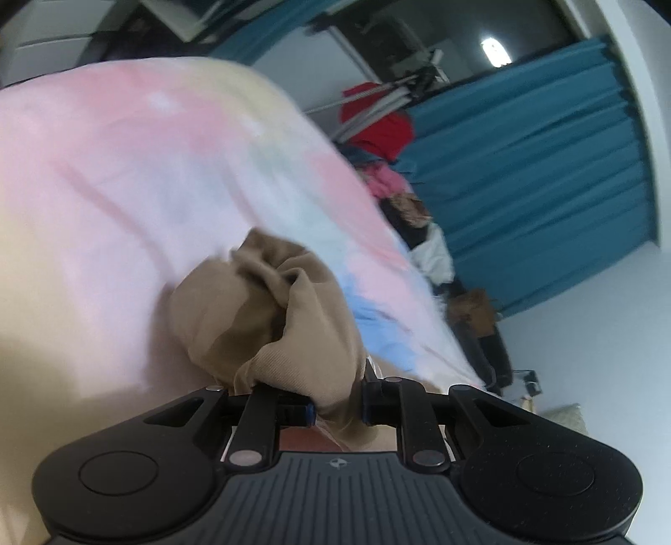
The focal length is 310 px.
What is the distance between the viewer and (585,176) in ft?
4.55

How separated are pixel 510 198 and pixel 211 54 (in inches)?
74.84

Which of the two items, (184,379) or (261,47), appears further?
(261,47)

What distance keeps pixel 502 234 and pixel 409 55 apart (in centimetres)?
121.9

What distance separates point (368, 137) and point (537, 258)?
1.37 metres

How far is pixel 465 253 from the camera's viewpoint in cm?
188.3

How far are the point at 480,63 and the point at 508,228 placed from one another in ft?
3.40

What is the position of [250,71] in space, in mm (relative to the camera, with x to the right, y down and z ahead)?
(-175, -448, 516)

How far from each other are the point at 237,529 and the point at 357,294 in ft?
1.47

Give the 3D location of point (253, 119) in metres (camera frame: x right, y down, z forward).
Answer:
(-0.130, -0.270, 0.435)

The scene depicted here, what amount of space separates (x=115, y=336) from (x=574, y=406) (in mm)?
1974

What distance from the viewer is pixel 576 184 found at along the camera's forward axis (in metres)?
1.44

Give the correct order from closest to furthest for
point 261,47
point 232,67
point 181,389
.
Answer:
point 181,389, point 232,67, point 261,47

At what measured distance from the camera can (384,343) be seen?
19.96 inches

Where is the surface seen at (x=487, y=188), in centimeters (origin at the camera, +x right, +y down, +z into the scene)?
(87.3, -59.2, 161.5)

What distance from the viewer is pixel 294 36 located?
1.30 meters

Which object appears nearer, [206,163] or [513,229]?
[206,163]

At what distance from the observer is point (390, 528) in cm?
4.2

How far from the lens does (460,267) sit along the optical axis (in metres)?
1.93

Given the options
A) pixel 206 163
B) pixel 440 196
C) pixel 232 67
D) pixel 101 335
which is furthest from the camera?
pixel 440 196

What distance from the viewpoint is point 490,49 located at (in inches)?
49.92

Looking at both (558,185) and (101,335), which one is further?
(558,185)

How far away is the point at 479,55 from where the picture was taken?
1.30 metres
